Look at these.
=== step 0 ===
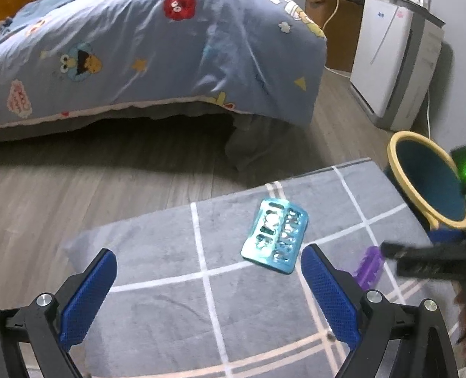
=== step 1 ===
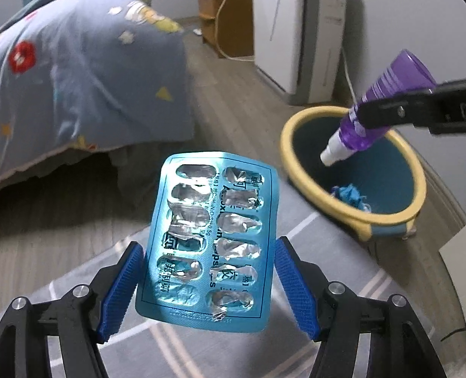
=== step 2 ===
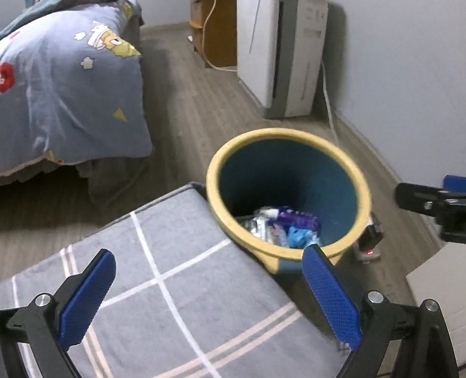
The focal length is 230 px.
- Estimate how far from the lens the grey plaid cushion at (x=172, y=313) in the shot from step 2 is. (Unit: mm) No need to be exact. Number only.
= 243
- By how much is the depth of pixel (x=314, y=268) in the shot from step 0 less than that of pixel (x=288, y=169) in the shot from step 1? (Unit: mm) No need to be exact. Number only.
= 206
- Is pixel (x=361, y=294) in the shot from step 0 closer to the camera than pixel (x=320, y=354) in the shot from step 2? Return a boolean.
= True
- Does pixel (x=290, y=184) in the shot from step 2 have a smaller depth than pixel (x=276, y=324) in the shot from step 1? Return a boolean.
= False
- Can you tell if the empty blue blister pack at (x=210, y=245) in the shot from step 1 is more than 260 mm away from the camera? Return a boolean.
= False
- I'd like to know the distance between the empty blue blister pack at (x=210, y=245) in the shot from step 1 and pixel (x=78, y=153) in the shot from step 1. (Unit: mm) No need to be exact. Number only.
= 519
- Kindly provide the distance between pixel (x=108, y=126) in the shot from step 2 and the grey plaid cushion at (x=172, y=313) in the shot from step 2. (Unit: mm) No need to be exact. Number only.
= 400
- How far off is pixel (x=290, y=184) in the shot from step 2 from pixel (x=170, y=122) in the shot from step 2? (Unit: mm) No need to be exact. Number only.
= 604
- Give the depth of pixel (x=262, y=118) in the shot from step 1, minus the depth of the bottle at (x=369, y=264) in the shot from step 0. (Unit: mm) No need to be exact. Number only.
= 586
